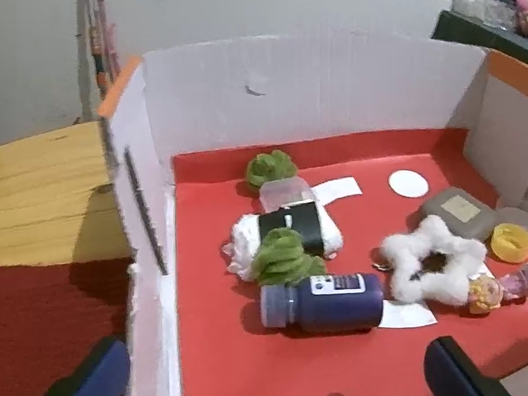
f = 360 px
1. Tell me if the dark blue bottle seen at column 322, row 302 is wider than 4 centimeters. Reply YES or NO.
NO.
2. What is the depth value of the cardboard box seen at column 182, row 112 (centimetres)? Reply in plain English.
Seen from the camera, the cardboard box seen at column 182, row 112 lies at a depth of 23.4 centimeters.
3. If you measured the dark blue bottle seen at column 322, row 302 with a tape, what would you get along its longest side (centimetres)? Reply in plain English.
At its longest, the dark blue bottle seen at column 322, row 302 measures roughly 5.8 centimeters.
